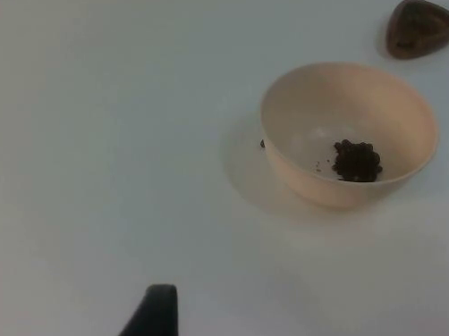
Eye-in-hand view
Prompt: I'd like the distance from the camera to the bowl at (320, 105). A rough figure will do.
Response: The bowl at (320, 105) sits about 21 in away.

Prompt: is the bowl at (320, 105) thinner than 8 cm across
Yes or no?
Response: no

